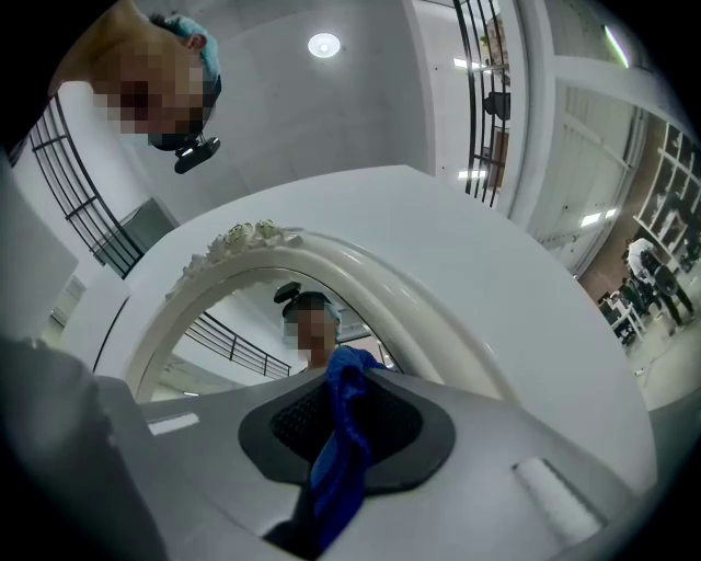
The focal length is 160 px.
Query: Which of pixel <426, 355> and pixel <463, 199> is the camera farther from?
Result: Between pixel <463, 199> and pixel <426, 355>, the one that lies farther from the camera is pixel <463, 199>.
Query: Which of pixel <283, 140> and pixel <311, 380> is the camera farther from?
Result: Between pixel <311, 380> and pixel <283, 140>, the one that lies farther from the camera is pixel <283, 140>.
Query: Which of pixel <433, 375> and pixel <431, 165> is the camera farther from?
Result: Between pixel <431, 165> and pixel <433, 375>, the one that lies farther from the camera is pixel <431, 165>.
Query: Would pixel <480, 374> be more than 41 mm from the camera in this shot?
Result: Yep.
Query: Estimate the distance that separates pixel <311, 380> and pixel <480, 374>. (Unit: mm)
Result: The straight-line distance between pixel <311, 380> and pixel <480, 374> is 97 mm.
Query: What distance is there between pixel <283, 140> and pixel <433, 375>, in mm?
Result: As the crow flies, pixel <283, 140> to pixel <433, 375> is 4057 mm.
